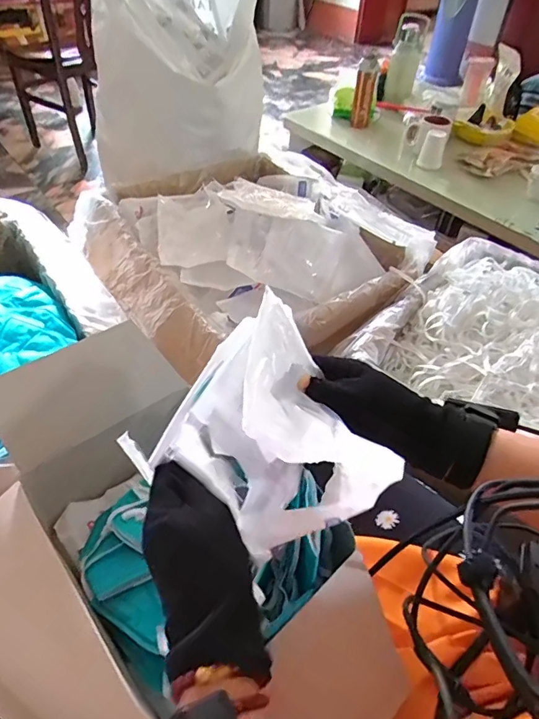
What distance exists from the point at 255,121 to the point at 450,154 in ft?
2.045

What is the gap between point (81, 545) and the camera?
0.463m

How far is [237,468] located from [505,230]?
3.759 feet

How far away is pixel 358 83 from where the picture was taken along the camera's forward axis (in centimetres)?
137.2

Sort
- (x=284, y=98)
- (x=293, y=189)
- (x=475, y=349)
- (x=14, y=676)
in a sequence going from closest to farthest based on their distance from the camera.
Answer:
(x=14, y=676)
(x=475, y=349)
(x=293, y=189)
(x=284, y=98)

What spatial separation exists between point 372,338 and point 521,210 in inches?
31.83

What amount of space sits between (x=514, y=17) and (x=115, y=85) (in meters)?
1.523

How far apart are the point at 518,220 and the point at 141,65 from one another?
3.172ft

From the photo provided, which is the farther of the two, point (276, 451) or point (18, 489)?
point (18, 489)

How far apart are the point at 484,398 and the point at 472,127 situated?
119.2 cm

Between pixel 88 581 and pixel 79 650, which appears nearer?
pixel 79 650

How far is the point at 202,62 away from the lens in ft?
2.987

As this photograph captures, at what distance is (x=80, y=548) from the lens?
46.0 cm

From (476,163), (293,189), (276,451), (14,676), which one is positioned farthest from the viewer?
(476,163)

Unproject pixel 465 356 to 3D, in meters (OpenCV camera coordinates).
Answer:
(0.290, -0.005, 0.690)

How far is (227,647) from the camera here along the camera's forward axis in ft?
0.872

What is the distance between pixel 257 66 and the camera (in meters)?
0.981

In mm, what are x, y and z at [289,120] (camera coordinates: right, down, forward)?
(65, -774, 1511)

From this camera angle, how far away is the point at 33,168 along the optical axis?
78.35 inches

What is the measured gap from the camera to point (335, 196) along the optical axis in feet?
3.140

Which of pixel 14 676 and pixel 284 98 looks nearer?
pixel 14 676

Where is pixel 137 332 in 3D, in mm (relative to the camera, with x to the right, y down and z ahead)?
(-132, -27, 465)

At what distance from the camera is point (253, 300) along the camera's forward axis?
0.822 m
